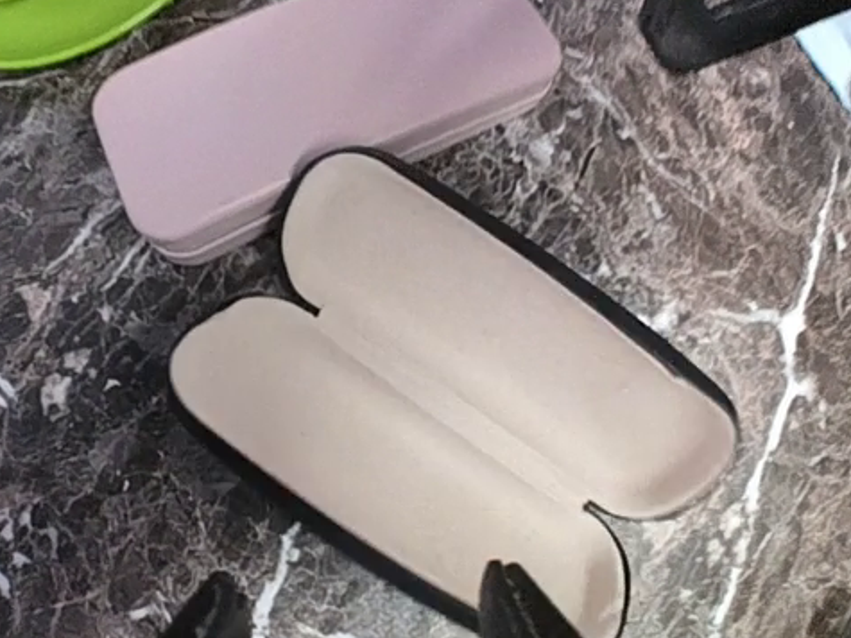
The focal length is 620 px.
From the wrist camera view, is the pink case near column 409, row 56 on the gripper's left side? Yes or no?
No.
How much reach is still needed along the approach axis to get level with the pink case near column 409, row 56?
151 mm.
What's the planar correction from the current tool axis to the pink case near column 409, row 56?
16 mm right, then 72 mm up.
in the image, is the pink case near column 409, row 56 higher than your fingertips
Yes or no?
Yes.
